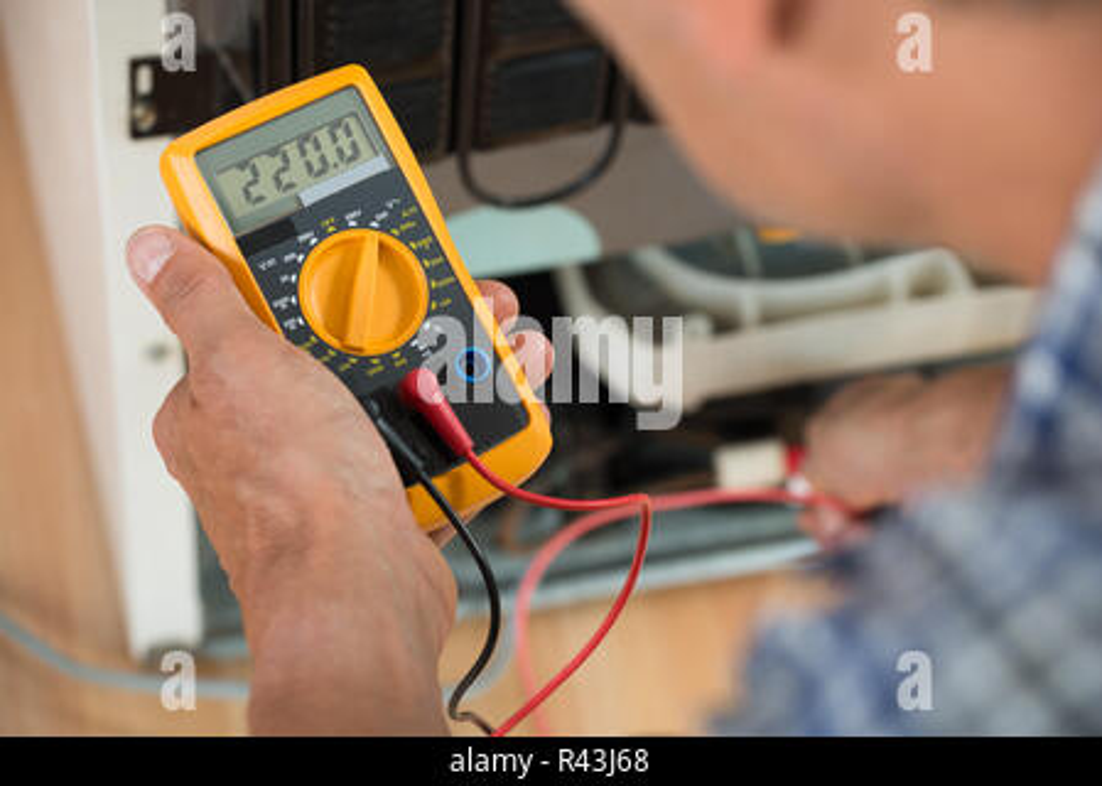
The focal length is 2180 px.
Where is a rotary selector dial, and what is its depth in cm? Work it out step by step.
Location: (364, 293)
Opposite edges: (310, 256), (418, 327)
Size in the image = sqrt((418 - 310)^2 + (327 - 256)^2) = 129 px
Physical size ≈ 4.0 cm
Distance from the camera = focal length * physical size / size in the image = 2180 * 4.0 / 129 = 67.6 cm
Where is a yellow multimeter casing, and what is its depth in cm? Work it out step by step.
Location: (357, 264)
Opposite edges: (239, 111), (524, 480)
Size in the image = sqrt((524 - 239)^2 + (480 - 111)^2) = 466 px
Physical size ≈ 14.4 cm
Distance from the camera = focal length * physical size / size in the image = 2180 * 14.4 / 466 = 67.4 cm
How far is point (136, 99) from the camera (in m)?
0.69
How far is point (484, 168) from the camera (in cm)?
76.1
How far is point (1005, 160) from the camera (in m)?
0.53
